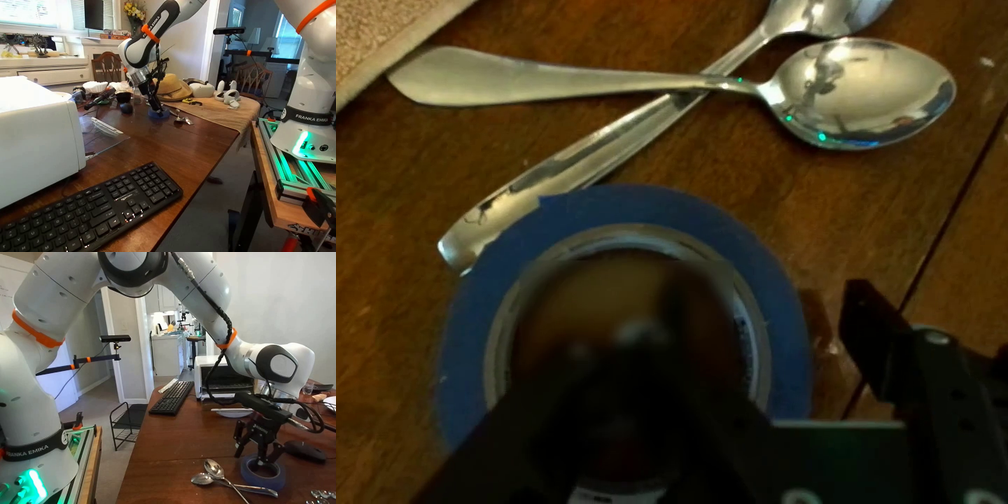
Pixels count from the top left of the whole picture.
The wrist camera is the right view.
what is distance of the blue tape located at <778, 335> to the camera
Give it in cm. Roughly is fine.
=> ~16 cm
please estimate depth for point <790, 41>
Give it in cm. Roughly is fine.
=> ~20 cm
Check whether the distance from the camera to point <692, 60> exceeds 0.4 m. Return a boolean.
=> False
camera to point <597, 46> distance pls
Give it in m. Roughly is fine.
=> ~0.19 m
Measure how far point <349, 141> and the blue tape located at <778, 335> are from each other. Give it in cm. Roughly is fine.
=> ~16 cm
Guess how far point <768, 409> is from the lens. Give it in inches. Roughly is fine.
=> ~6 in
